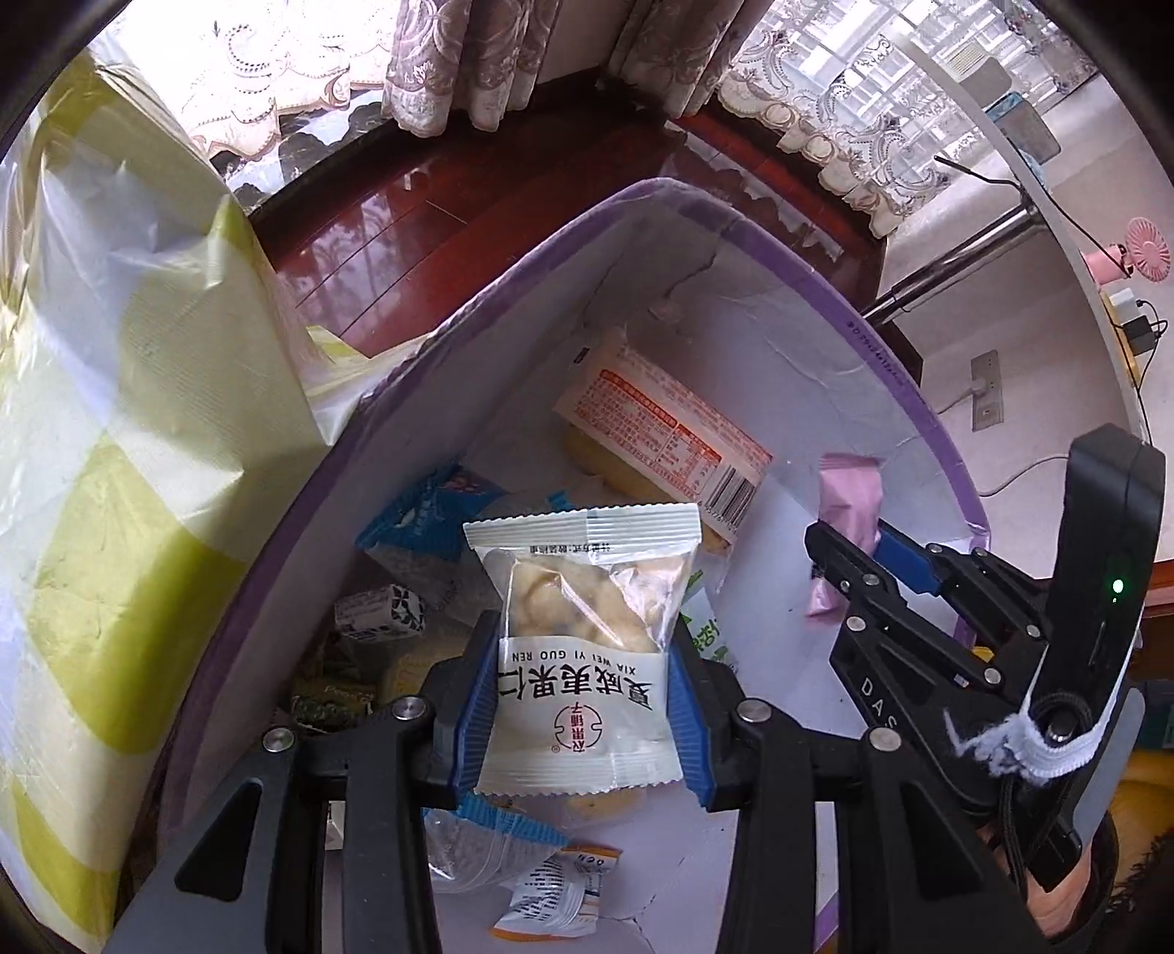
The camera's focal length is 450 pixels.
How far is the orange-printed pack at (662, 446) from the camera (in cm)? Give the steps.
Physical span ~ 9.9 cm
Edge pixels: (575, 374), (745, 514)
Span in the image = sqrt((745 - 575)**2 + (514 - 374)**2) = 220 px
Depth = focal length * physical span / span in the image = 450 * 9.9 / 220 = 20.2 cm
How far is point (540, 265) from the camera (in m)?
0.117
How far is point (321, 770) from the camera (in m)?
0.061
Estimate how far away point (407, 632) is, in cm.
15.4
